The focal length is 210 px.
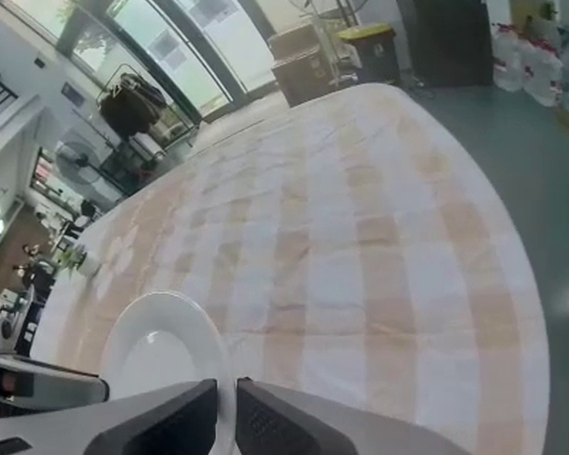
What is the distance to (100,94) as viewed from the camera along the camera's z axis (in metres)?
2.463

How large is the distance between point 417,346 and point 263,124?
42.3cm

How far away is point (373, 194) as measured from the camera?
0.200 m

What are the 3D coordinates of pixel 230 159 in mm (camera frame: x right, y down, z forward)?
(-92, -124, 374)

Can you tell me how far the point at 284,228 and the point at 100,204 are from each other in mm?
4993

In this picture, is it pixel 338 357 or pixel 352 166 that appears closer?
pixel 338 357

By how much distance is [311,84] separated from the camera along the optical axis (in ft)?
6.892

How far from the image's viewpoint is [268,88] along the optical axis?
10.008 feet

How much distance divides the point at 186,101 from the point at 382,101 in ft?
12.335

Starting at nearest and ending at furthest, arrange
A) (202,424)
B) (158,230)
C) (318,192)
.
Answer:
(202,424)
(318,192)
(158,230)

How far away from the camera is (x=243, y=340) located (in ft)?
0.505

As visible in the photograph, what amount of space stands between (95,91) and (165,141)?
1.495 m

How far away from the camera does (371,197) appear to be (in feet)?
0.654

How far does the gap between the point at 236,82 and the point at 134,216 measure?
3.336 m

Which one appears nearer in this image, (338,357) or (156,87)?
(338,357)

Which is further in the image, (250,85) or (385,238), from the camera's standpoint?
(250,85)

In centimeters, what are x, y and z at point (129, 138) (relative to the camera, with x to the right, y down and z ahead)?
(-241.7, -161.0, 287.9)

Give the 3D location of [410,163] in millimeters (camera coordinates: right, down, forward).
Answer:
(125, -65, 207)

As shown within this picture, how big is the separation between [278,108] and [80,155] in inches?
136.38

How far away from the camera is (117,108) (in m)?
2.390

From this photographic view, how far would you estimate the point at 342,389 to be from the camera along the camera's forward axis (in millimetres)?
111

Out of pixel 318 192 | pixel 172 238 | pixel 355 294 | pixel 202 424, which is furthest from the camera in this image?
pixel 172 238

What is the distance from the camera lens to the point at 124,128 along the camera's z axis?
263.0cm
